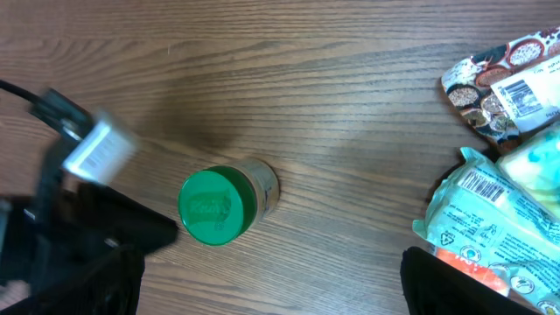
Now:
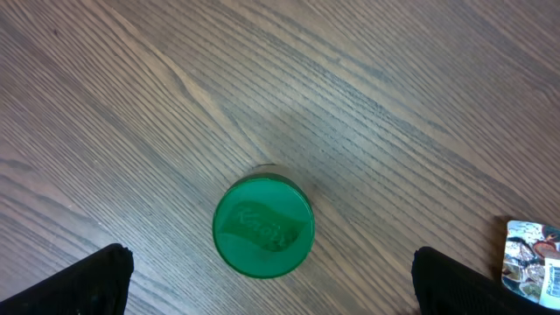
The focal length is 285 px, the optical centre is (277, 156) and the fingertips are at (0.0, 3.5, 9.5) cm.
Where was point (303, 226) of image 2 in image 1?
[229, 192]
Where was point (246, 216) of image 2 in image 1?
[196, 206]
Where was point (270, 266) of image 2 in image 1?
[228, 231]
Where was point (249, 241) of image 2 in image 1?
[207, 221]
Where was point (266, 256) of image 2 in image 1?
[221, 225]
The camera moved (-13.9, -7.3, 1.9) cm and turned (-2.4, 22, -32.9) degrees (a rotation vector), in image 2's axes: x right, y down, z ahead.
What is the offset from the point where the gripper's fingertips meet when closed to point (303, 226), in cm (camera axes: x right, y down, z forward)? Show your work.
In image 1: (229, 192)
Lens distortion: small
With the camera's turn undone = (229, 192) rotated by (2.4, -22, 32.9) degrees = (98, 114)
Shift in x = 98 - 303 = -205 px
Pixels from centre = 98 - 277 = -179 px
Depth = (focal length * move right - pixels from centre * move ahead) / shift = (285 * (-13.9) - (-179) * 1.9) / (-205) = (-3961.5 - (-340.1)) / (-205) = -3621.4 / (-205) = 17.7 cm
Right of the camera = (x - centre x) * depth / focal length = (303 - 277) * 17.7 / 285 = 1.6 cm
Down from the camera = (y - centre y) * depth / focal length = (226 - 156) * 17.7 / 285 = 4.3 cm
Offset = (right, down, depth) - fingertips = (1.6, 4.3, 17.7) - (0.0, 3.5, 9.5) = (1.6, 0.8, 8.2) cm
If I closed now, would that point be between the fingertips? no
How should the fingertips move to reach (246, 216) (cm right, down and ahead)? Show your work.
In image 1: (196, 206)
Lens distortion: small
With the camera's turn undone = (196, 206) rotated by (2.4, -22, 32.9) degrees = (47, 105)
Shift in x = 47 - 246 = -199 px
Pixels from centre = 47 - 277 = -230 px
Depth = (focal length * move right - pixels from centre * move ahead) / shift = (285 * (-13.9) - (-230) * 1.9) / (-199) = (-3961.5 - (-437)) / (-199) = -3524.5 / (-199) = 17.7 cm
Right of the camera = (x - centre x) * depth / focal length = (246 - 277) * 17.7 / 285 = -1.9 cm
Down from the camera = (y - centre y) * depth / focal length = (216 - 156) * 17.7 / 285 = 3.7 cm
Offset = (right, down, depth) - fingertips = (-1.9, 3.7, 17.7) - (0.0, 3.5, 9.5) = (-1.9, 0.2, 8.2) cm
If I closed now, would that point be between the fingertips? no
